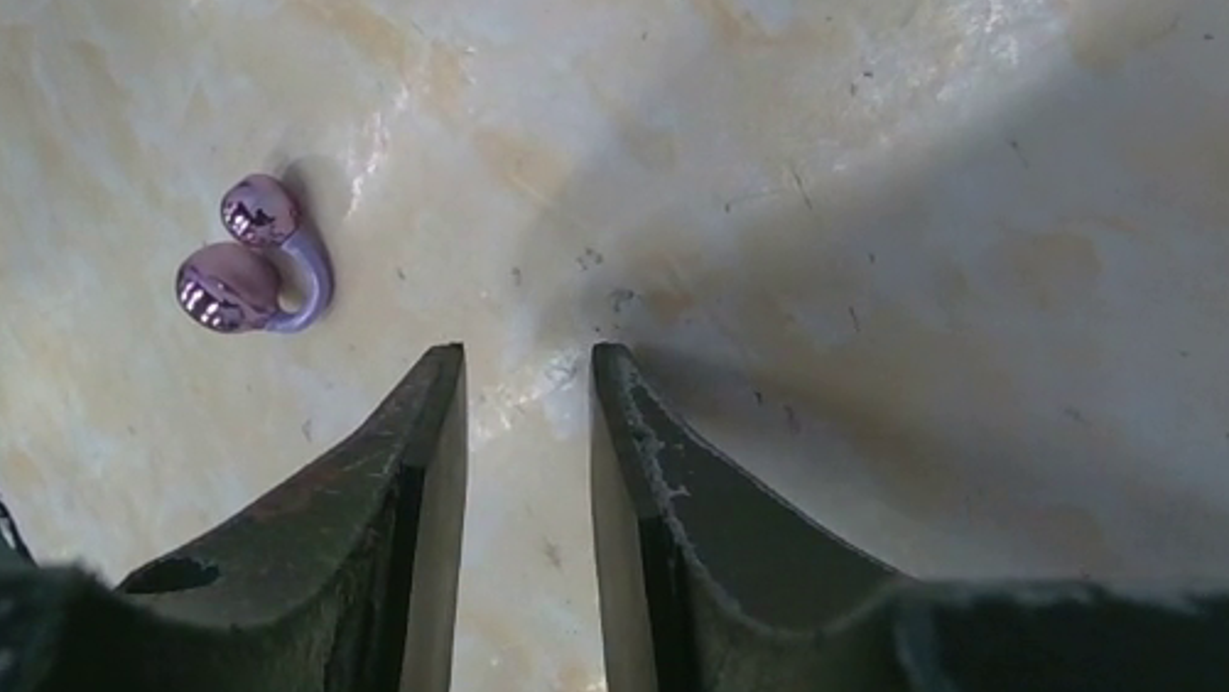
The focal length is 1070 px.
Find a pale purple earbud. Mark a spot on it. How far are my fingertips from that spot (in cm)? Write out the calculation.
Where the fingertips would meet: pixel (529, 365), depth: about 14.9 cm
Pale purple earbud: pixel (229, 283), depth: about 18.8 cm
Ahead = object depth - fingertip depth = 18.8 - 14.9 = 3.9 cm
Right of the fingertips: about -5.4 cm
Down from the fingertips: about -0.9 cm
Total distance = sqrt(ahead^2 + right^2 + down^2) = sqrt(3.9^2 + (-5.4)^2 + (-0.9)^2) = 6.7 cm
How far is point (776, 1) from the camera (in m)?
0.121
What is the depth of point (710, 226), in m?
0.135
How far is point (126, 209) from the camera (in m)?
0.230
